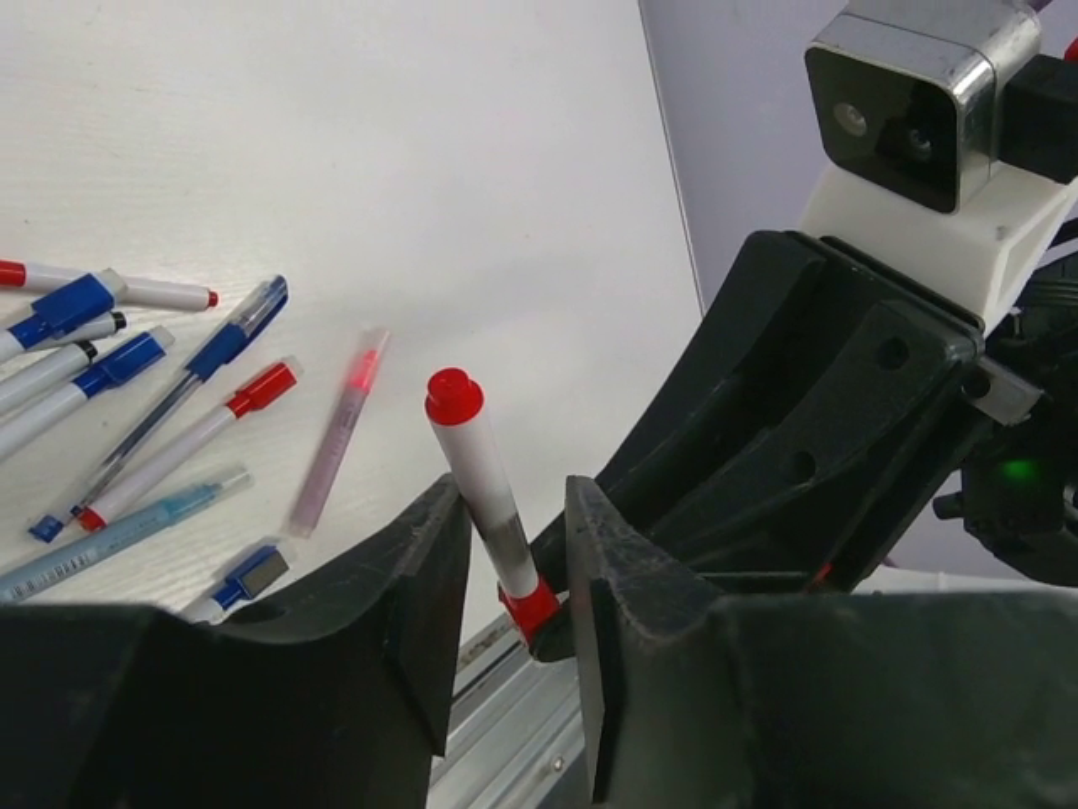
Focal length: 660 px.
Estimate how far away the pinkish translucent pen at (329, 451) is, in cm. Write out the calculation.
Real size ~ 12.1 cm
Edges: (296, 537), (378, 328)
Size in the image = sqrt((378 - 296)**2 + (537 - 328)**2) = 225 px
Distance = focal length * real size / size in the image = 660 * 12.1 / 225 = 35.5 cm
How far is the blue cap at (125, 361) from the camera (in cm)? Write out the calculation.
Real size ~ 3.8 cm
Edges: (83, 390), (168, 333)
Size in the image = sqrt((168 - 83)**2 + (390 - 333)**2) = 102 px
Distance = focal length * real size / size in the image = 660 * 3.8 / 102 = 24.6 cm
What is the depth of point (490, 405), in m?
0.44
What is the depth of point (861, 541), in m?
0.19
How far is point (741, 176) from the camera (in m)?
0.73
